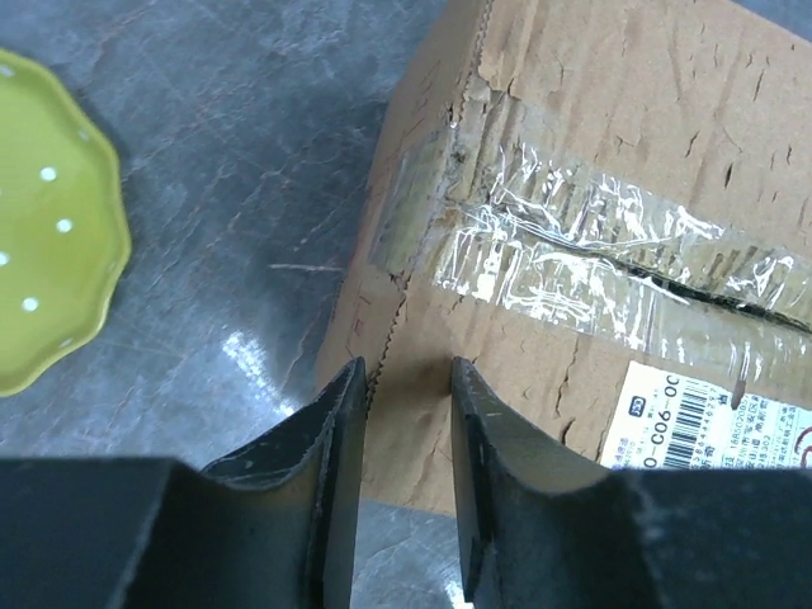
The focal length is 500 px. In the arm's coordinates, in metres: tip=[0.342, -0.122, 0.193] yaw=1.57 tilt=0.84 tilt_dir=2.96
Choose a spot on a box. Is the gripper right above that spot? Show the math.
Box: pixel (590, 183)
Going straight down, the gripper lands at: (407, 368)
Offset right in the picture ~ 0.062 m
Offset up in the picture ~ 0.057 m
Picture right, in the arm's axes = (cos(yaw), sin(yaw)) = (cos(1.57), sin(1.57)) = (0.001, 1.000)
Picture up, in the arm's axes = (-sin(yaw), cos(yaw)) = (-1.000, 0.001)
Move = offset right * picture right + offset up * picture up = 0.062 * (0.001, 1.000) + 0.057 * (-1.000, 0.001) = (-0.057, 0.062) m
Goal = tip + move = (0.342, -0.122) + (-0.057, 0.062) = (0.285, -0.060) m
Distance to move = sqrt((-0.057)**2 + 0.062**2) = 0.084 m
Lined up (within 0.02 m)? 0.084 >= 0.02, so no
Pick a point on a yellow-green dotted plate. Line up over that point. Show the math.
Yellow-green dotted plate: pixel (64, 222)
Going straight down, the gripper lands at: (407, 368)
Offset right in the picture ~ -0.166 m
Offset up in the picture ~ 0.060 m
Picture right, in the arm's axes = (cos(yaw), sin(yaw)) = (cos(1.57), sin(1.57)) = (0.001, 1.000)
Picture up, in the arm's axes = (-sin(yaw), cos(yaw)) = (-1.000, 0.001)
Move = offset right * picture right + offset up * picture up = -0.166 * (0.001, 1.000) + 0.060 * (-1.000, 0.001) = (-0.060, -0.166) m
Goal = tip + move = (0.342, -0.122) + (-0.060, -0.166) = (0.282, -0.288) m
Distance to move = sqrt((-0.060)**2 + (-0.166)**2) = 0.177 m
Lined up before moving (within 0.02 m)? 0.177 >= 0.02, so no
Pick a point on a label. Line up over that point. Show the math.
Label: pixel (675, 421)
Going straight down, the gripper lands at: (407, 368)
Offset right in the picture ~ 0.095 m
Offset up in the picture ~ -0.024 m
Picture right, in the arm's axes = (cos(yaw), sin(yaw)) = (cos(1.57), sin(1.57)) = (0.001, 1.000)
Picture up, in the arm's axes = (-sin(yaw), cos(yaw)) = (-1.000, 0.001)
Move = offset right * picture right + offset up * picture up = 0.095 * (0.001, 1.000) + (-0.024) * (-1.000, 0.001) = (0.024, 0.095) m
Goal = tip + move = (0.342, -0.122) + (0.024, 0.095) = (0.366, -0.027) m
Distance to move = sqrt(0.024**2 + 0.095**2) = 0.098 m
Lined up before moving (within 0.02 m)? 0.098 >= 0.02, so no
